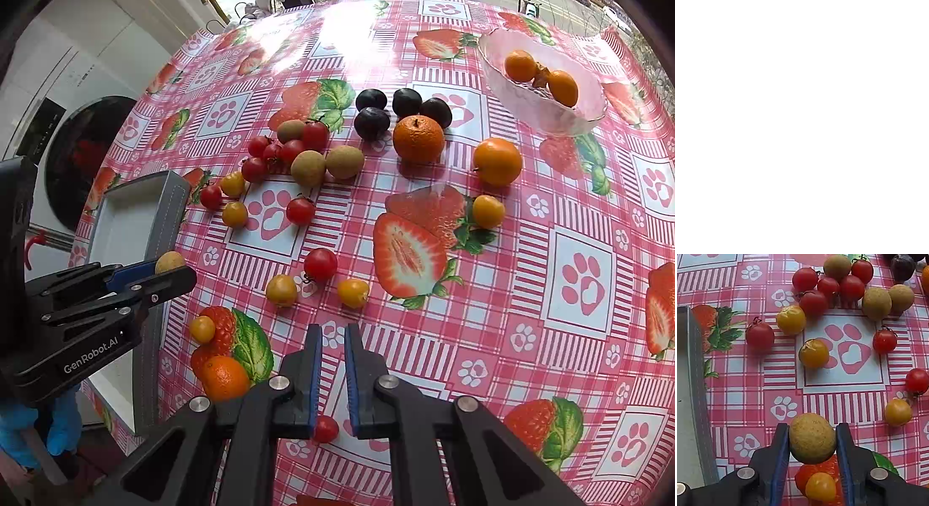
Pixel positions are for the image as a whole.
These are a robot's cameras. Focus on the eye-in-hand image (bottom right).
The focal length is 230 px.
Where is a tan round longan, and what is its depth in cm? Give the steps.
Location: (811, 439)
Edge pixels: (789, 440), (835, 437)
Span in the image = √((835 - 789)² + (440 - 437)²) = 46 px
Physical span ≈ 2.3 cm
Depth = focal length · physical span / span in the image = 230 · 2.3 / 46 = 11.5 cm
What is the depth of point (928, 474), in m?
0.174
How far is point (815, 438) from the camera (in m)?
0.109
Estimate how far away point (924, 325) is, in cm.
20.7
